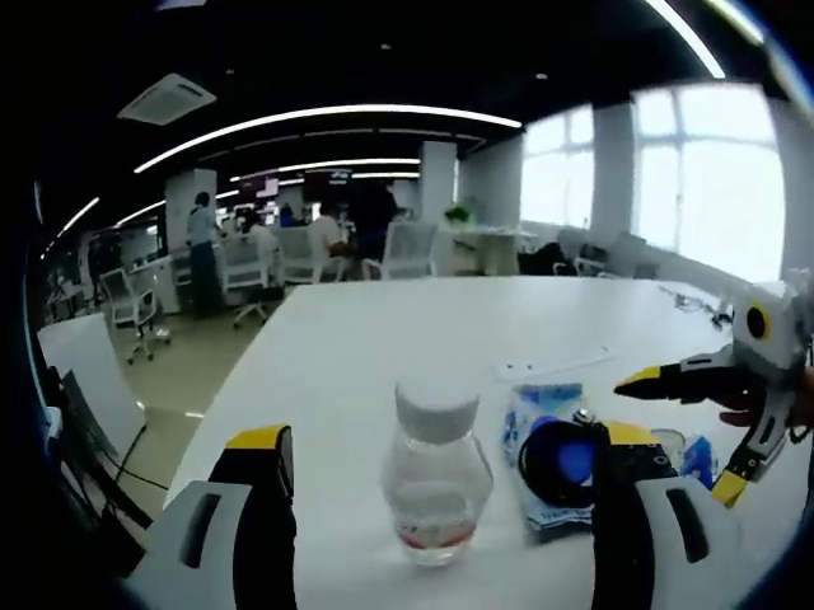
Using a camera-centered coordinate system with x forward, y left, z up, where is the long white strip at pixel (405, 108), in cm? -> (314.7, 42.6, 304.6)
